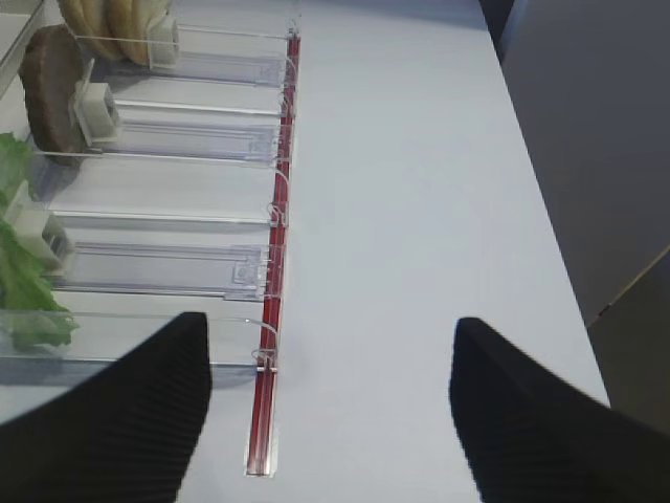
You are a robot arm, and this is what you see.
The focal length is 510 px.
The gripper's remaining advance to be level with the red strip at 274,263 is 20.5 cm.
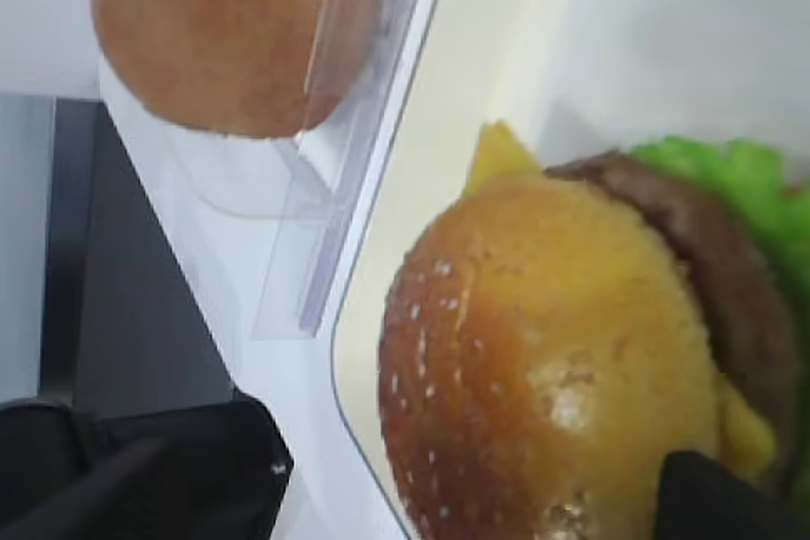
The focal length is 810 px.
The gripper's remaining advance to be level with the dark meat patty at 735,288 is 2.7 cm.
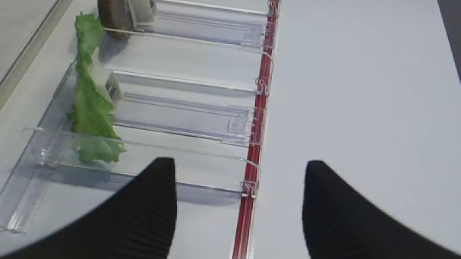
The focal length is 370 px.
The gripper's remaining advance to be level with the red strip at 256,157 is 17.5 cm.
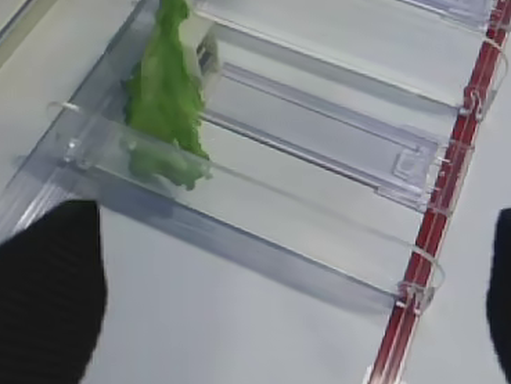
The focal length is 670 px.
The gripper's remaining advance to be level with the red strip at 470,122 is 21.2 cm.
